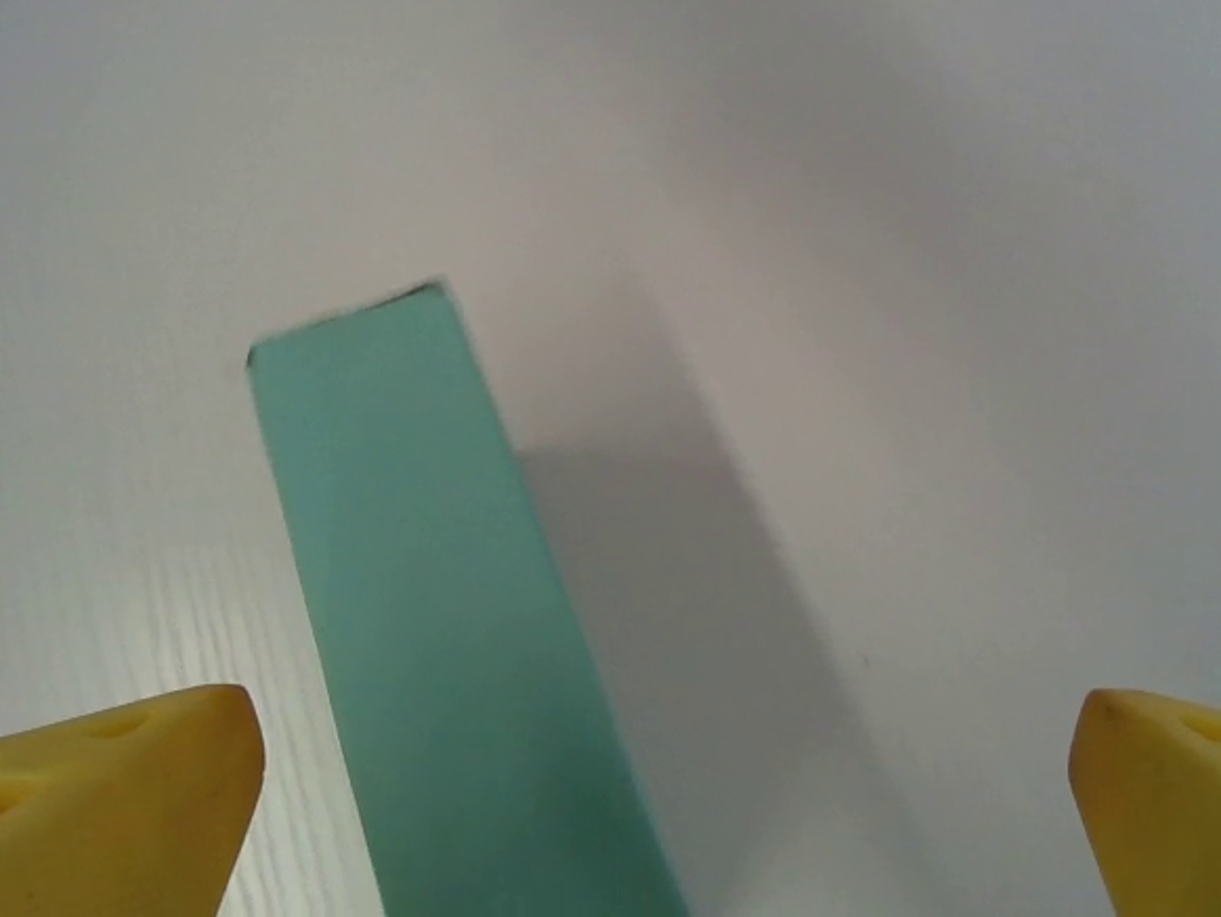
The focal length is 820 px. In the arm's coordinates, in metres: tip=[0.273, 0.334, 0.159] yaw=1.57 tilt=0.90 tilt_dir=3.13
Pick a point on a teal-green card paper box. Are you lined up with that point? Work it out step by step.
Teal-green card paper box: pixel (494, 790)
Spot straight below the gripper: (669, 766)
Error right in the image ≈ -0.028 m
Error up in the image ≈ -0.007 m
Image right, in the arm's axes = (cos(yaw), sin(yaw)) = (cos(1.57), sin(1.57)) = (0.001, 1.000)
Image up, in the arm's axes = (-sin(yaw), cos(yaw)) = (-1.000, 0.001)
Move = error right * image right + error up * image up = -0.028 * (0.001, 1.000) + (-0.007) * (-1.000, 0.001) = (0.007, -0.028) m
New position = tip + move = (0.273, 0.334) + (0.007, -0.028) = (0.280, 0.306) m
Distance to move = sqrt(0.007^2 + (-0.028)^2) = 0.029 m
Lined up (within 0.02 m)? 0.029 >= 0.02, so no
